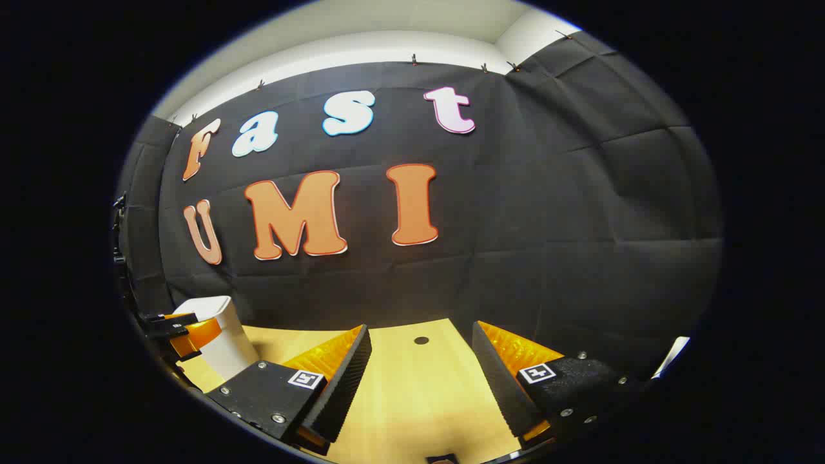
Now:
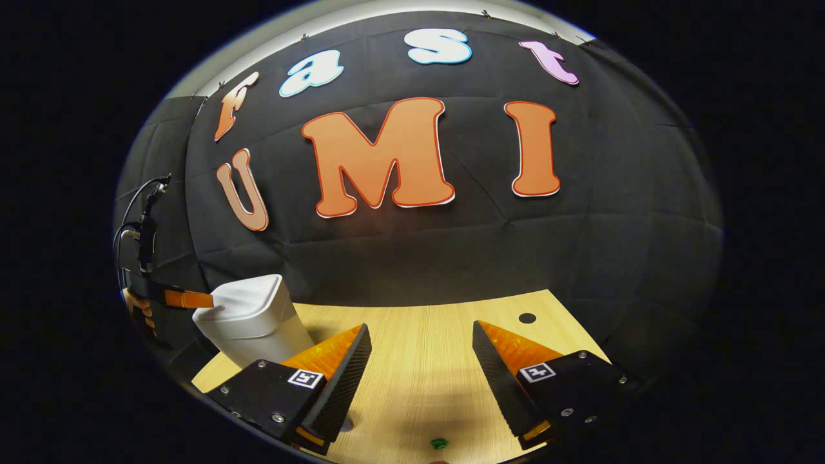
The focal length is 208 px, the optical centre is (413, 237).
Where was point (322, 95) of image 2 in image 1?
[260, 161]
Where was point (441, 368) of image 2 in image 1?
hidden
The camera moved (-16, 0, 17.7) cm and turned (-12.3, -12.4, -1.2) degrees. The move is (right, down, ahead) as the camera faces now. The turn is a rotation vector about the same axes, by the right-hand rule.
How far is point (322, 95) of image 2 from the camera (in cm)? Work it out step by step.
Match in image 1: (260, 161)
Lens distortion: too large to triangulate
Depth by eye: about 36.6 cm
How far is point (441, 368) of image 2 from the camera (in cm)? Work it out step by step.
Match in image 1: hidden, so can't triangulate
Depth by eye: about 32.8 cm
